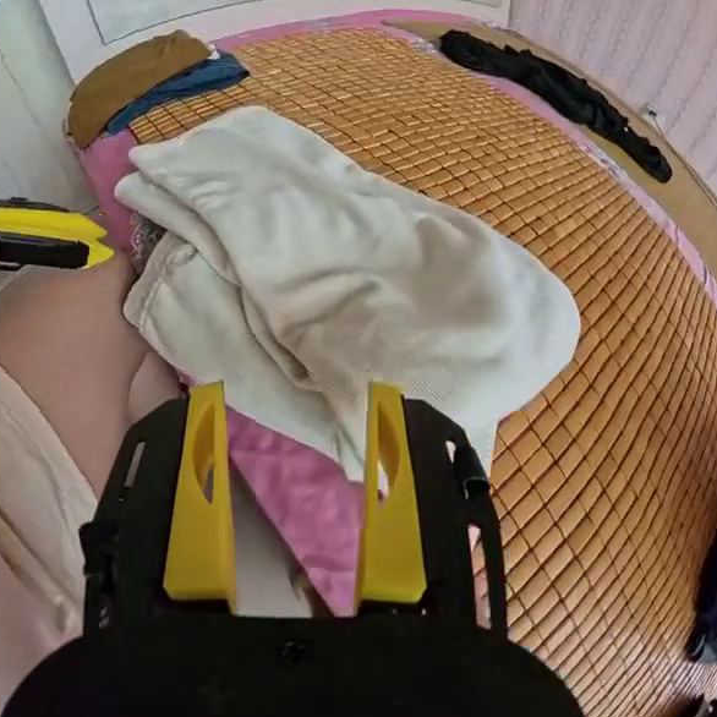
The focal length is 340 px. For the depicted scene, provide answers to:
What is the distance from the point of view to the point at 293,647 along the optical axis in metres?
0.043

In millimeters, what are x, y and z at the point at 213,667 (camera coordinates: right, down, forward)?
(-20, 47, 36)

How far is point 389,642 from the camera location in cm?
4.4

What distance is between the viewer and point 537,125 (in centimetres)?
69.6

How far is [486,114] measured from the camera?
2.120 ft

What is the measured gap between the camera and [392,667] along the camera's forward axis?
1.60 inches

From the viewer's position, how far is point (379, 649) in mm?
43

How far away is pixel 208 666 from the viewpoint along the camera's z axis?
0.036 metres

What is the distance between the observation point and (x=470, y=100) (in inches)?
26.06

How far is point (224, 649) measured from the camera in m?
0.039
